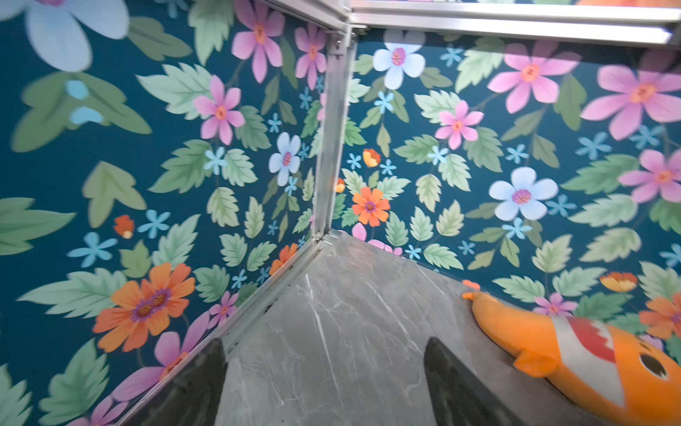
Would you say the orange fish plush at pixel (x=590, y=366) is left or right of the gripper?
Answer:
right
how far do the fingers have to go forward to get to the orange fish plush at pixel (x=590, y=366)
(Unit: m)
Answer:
0.107 metres
